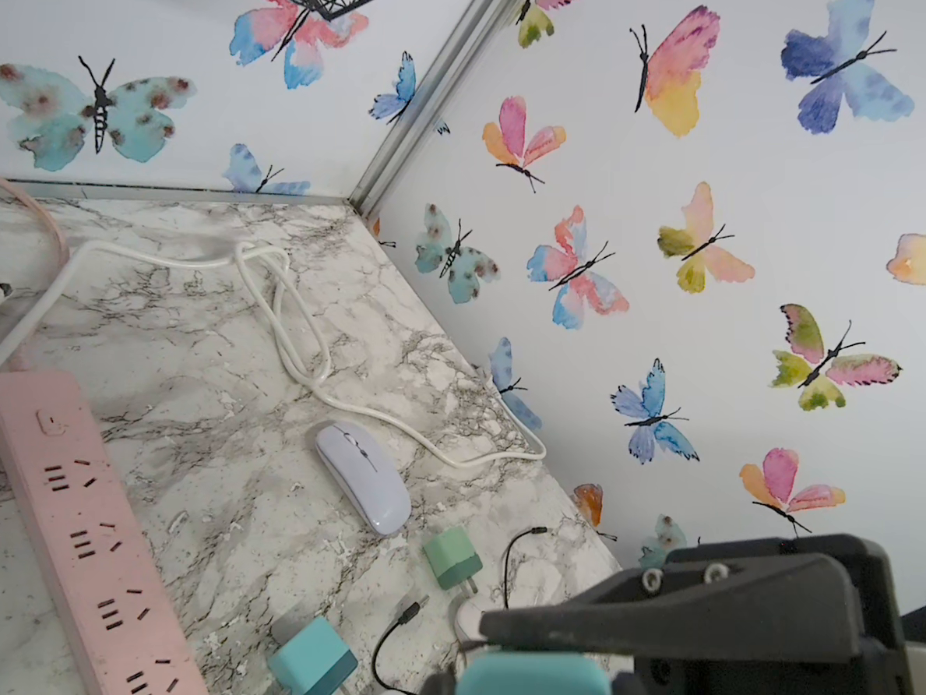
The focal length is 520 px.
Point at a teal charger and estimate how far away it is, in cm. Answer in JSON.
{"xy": [311, 664], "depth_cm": 35.8}
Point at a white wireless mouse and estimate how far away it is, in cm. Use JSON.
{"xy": [352, 453], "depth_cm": 48.5}
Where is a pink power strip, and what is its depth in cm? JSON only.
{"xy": [144, 683], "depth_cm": 29.1}
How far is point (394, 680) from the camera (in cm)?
42.0
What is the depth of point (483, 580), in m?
0.550
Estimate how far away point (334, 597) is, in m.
0.423
